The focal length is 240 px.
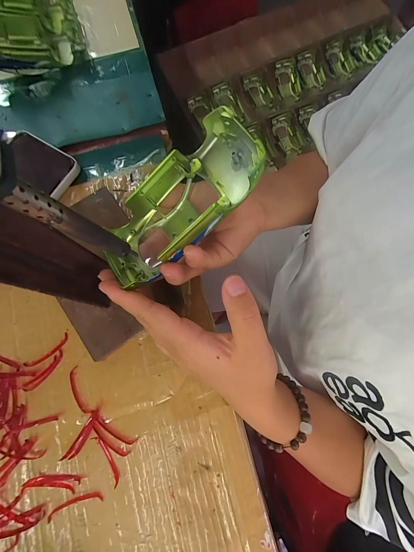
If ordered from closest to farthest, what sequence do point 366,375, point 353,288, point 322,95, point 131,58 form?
point 366,375 < point 353,288 < point 131,58 < point 322,95

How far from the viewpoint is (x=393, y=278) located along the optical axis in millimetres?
163

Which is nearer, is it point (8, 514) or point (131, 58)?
point (8, 514)

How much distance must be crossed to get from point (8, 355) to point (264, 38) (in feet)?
3.111

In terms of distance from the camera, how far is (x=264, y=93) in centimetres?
65.2

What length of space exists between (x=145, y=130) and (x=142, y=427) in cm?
31.3

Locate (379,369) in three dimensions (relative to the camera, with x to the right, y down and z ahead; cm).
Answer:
(12.1, 6.6, 15.4)

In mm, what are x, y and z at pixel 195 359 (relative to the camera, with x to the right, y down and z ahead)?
(-7, 59, 163)

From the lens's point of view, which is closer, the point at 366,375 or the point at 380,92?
the point at 366,375

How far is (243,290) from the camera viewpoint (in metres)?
0.147

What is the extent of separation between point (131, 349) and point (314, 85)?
32.10 inches

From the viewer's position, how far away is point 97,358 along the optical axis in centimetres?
22.3

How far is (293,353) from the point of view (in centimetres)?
25.9

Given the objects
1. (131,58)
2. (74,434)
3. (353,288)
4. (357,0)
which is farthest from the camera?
(357,0)

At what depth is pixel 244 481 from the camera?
198mm

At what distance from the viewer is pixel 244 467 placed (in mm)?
201

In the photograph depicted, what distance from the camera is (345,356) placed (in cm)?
18.1

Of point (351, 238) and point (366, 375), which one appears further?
point (351, 238)

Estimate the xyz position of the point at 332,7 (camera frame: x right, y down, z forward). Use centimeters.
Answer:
(35.5, -74.2, 69.2)

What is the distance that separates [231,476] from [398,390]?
0.156 m

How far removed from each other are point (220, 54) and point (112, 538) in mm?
991

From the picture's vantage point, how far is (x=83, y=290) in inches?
7.12

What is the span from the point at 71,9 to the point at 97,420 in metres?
0.496
